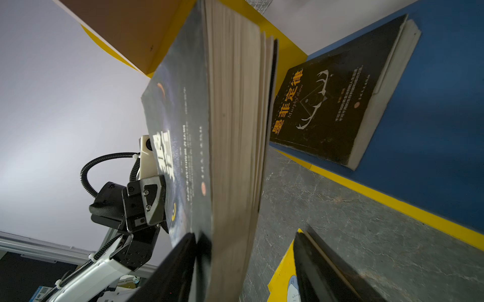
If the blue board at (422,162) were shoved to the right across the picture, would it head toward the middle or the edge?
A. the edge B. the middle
A
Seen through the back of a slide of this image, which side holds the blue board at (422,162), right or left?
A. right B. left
B
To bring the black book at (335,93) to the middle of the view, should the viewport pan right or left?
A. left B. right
B
